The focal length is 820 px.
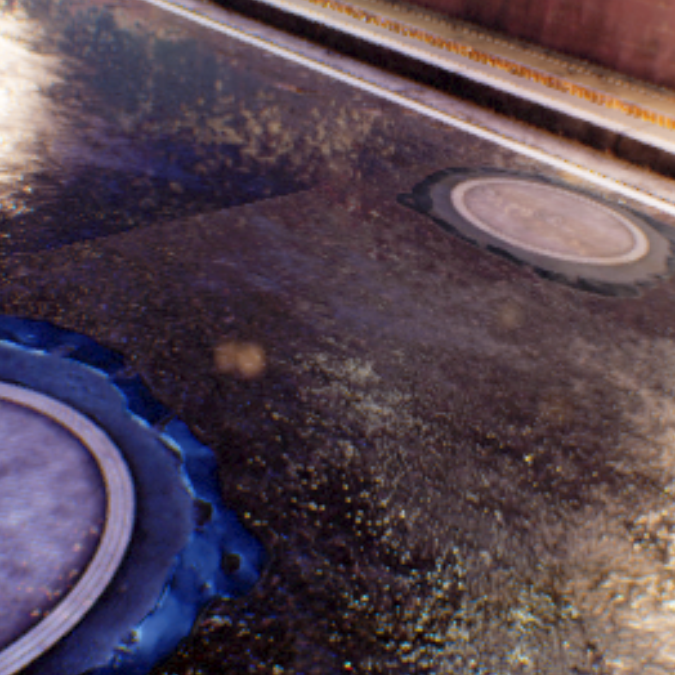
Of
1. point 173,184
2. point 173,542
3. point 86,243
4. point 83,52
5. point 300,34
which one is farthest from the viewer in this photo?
point 300,34

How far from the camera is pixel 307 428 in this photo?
2.37 meters

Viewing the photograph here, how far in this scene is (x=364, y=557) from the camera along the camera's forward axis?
1.99m

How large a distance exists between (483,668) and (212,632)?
1.84ft

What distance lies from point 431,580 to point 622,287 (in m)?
2.08

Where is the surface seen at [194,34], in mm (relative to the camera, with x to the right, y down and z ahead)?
(-1068, -2350, 6288)

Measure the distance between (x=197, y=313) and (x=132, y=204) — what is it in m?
0.87

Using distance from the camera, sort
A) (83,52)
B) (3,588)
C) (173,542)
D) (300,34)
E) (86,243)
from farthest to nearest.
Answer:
(300,34), (83,52), (86,243), (173,542), (3,588)

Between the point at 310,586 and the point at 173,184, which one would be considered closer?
the point at 310,586

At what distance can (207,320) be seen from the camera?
2775 mm

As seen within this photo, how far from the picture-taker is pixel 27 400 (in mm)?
2298

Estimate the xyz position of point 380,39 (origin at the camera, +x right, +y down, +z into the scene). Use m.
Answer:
(0.36, -2.42, 6.42)

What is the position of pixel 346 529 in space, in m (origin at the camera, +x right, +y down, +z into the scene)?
(0.04, 0.45, 2.06)

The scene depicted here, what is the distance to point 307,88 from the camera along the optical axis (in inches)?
217

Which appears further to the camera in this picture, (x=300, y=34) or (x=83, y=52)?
(x=300, y=34)

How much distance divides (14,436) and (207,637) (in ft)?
2.51

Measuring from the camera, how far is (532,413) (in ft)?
8.53

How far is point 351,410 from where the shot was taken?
2470 mm

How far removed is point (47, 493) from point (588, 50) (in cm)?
661

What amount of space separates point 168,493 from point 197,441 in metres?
0.20

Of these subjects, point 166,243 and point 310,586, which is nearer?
point 310,586

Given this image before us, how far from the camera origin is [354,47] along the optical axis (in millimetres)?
6463

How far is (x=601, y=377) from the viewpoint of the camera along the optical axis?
2860mm
